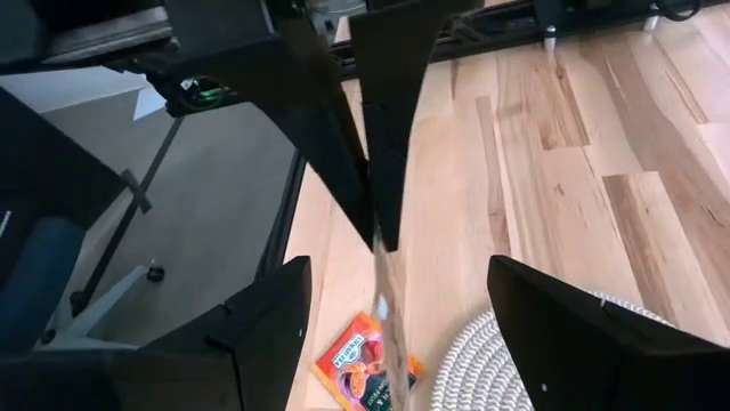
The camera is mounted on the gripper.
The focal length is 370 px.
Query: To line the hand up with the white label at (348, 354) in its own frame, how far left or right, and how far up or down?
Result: The sideways and vertical offset from the gripper's axis to the white label at (348, 354) is 3.1 cm to the left and 17.3 cm down.
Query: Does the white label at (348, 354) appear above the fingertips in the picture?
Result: No.
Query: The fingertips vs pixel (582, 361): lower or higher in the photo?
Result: The fingertips are higher in the photo.
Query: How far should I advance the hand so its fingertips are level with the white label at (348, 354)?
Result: In the pointing direction, the distance still to close between the jaws and the white label at (348, 354) is 15.2 cm.
